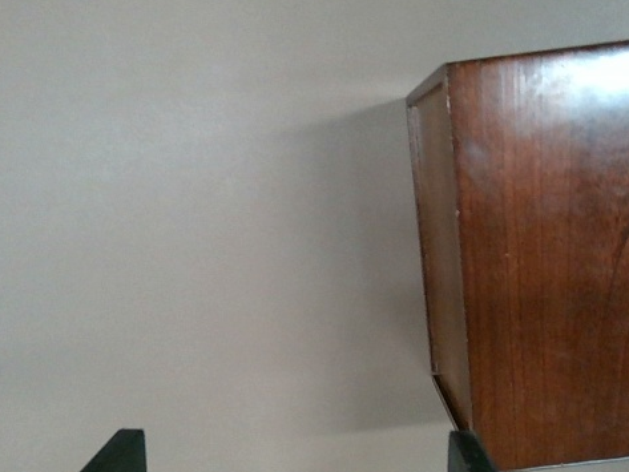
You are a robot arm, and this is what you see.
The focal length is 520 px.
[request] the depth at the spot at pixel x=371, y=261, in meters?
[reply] The spot at pixel x=371, y=261 sits about 0.625 m away.
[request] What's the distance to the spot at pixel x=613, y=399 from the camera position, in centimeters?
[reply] It's roughly 41.7 cm from the lens.
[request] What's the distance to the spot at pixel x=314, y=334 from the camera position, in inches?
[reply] The camera is 25.2 in from the spot at pixel x=314, y=334.
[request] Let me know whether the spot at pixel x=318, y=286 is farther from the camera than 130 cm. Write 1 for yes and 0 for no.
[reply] 0
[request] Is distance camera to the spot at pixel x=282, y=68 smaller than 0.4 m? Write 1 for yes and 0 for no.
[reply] 0
